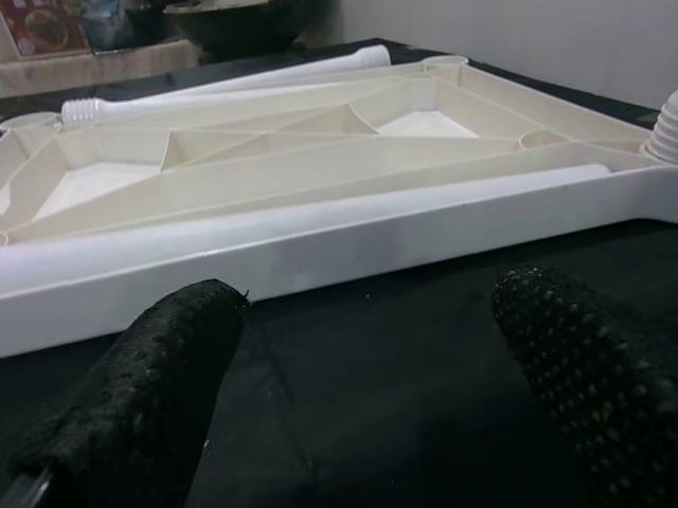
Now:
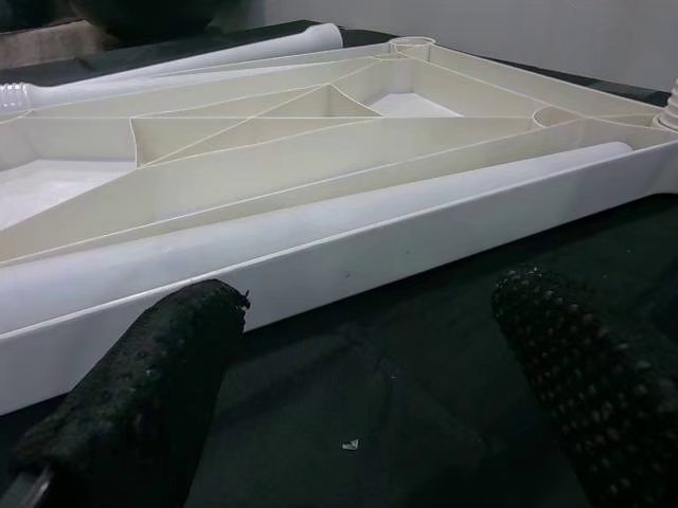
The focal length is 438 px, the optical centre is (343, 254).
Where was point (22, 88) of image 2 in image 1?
[95, 103]
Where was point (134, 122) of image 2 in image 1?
[172, 133]
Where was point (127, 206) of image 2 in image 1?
[132, 205]
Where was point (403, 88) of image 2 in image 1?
[429, 106]
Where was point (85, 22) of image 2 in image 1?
[187, 41]
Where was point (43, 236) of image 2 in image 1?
[60, 223]
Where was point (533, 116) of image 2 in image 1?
[520, 139]
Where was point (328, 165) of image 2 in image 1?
[313, 179]
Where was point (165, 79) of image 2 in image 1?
[210, 96]
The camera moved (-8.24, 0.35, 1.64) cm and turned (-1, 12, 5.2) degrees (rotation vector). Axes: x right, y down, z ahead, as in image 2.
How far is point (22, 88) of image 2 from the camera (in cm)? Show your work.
In image 1: (95, 103)
Lens distortion: small
With the camera's turn undone = (95, 103) rotated by (1, -12, -5.2) degrees = (-63, 100)
Shift in x = -63 − 22 = -85 px
Pixels from centre = -63 − 343 = -406 px
Depth = (focal length × move right − pixels from centre × move ahead) / shift = (438 × (-8.24) − (-406) × 1.64) / (-85) = (-3609.12 − (-665.84)) / (-85) = -2943.28 / (-85) = 34.6 cm
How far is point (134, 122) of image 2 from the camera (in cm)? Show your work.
In image 1: (172, 133)
Lens distortion: small
With the camera's turn undone = (172, 133) rotated by (1, -12, -5.2) degrees = (41, 132)
Shift in x = 41 − 134 = -93 px
Pixels from centre = 41 − 343 = -302 px
Depth = (focal length × move right − pixels from centre × move ahead) / shift = (438 × (-8.24) − (-302) × 1.64) / (-93) = (-3609.12 − (-495.28)) / (-93) = -3113.84 / (-93) = 33.5 cm
